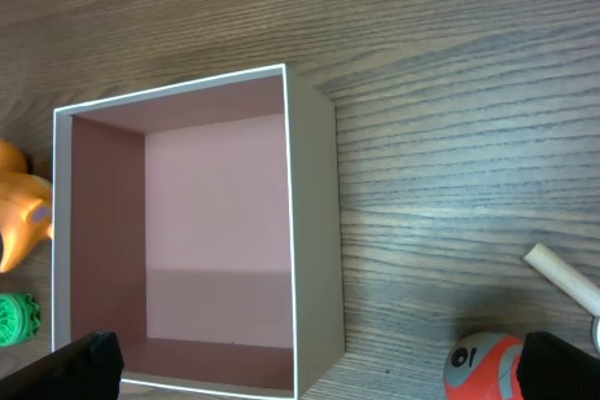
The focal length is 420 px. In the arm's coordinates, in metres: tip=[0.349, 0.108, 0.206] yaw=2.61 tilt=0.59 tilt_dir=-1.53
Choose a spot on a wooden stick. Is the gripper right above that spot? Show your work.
Wooden stick: pixel (546, 262)
Going straight down, the gripper lands at: (419, 267)
Gap right in the picture ~ 0.077 m
Gap up in the picture ~ 0.007 m
Picture right, in the arm's axes = (cos(yaw), sin(yaw)) = (cos(2.61), sin(2.61)) = (-0.862, 0.507)
Picture up, in the arm's axes = (-sin(yaw), cos(yaw)) = (-0.507, -0.862)
Move = gap right * picture right + gap up * picture up = 0.077 * (-0.862, 0.507) + 0.007 * (-0.507, -0.862) = (-0.070, 0.033) m
Goal = tip + move = (0.349, 0.108) + (-0.070, 0.033) = (0.279, 0.141) m
Distance to move = sqrt((-0.070)**2 + 0.033**2) = 0.077 m
Lined up (within 0.02 m)? 0.077 >= 0.02, so no
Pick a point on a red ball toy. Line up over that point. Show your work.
Red ball toy: pixel (482, 360)
Going straight down, the gripper lands at: (419, 267)
Gap right in the picture ~ 0.039 m
Gap up in the picture ~ -0.045 m
Picture right, in the arm's axes = (cos(yaw), sin(yaw)) = (cos(2.61), sin(2.61)) = (-0.862, 0.507)
Picture up, in the arm's axes = (-sin(yaw), cos(yaw)) = (-0.507, -0.862)
Move = gap right * picture right + gap up * picture up = 0.039 * (-0.862, 0.507) + (-0.045) * (-0.507, -0.862) = (-0.011, 0.059) m
Goal = tip + move = (0.349, 0.108) + (-0.011, 0.059) = (0.338, 0.167) m
Distance to move = sqrt((-0.011)**2 + 0.059**2) = 0.060 m
Lined up to begin with (within 0.02 m)? 0.060 >= 0.02, so no
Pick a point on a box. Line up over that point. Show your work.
Box: pixel (197, 220)
Going straight down, the gripper lands at: (419, 267)
Gap right in the picture ~ -0.189 m
Gap up in the picture ~ 0.033 m
Picture right, in the arm's axes = (cos(yaw), sin(yaw)) = (cos(2.61), sin(2.61)) = (-0.862, 0.507)
Picture up, in the arm's axes = (-sin(yaw), cos(yaw)) = (-0.507, -0.862)
Move = gap right * picture right + gap up * picture up = -0.189 * (-0.862, 0.507) + 0.033 * (-0.507, -0.862) = (0.146, -0.124) m
Goal = tip + move = (0.349, 0.108) + (0.146, -0.124) = (0.495, -0.016) m
Distance to move = sqrt(0.146**2 + (-0.124)**2) = 0.192 m
Lined up to begin with (within 0.02 m)? 0.192 >= 0.02, so no
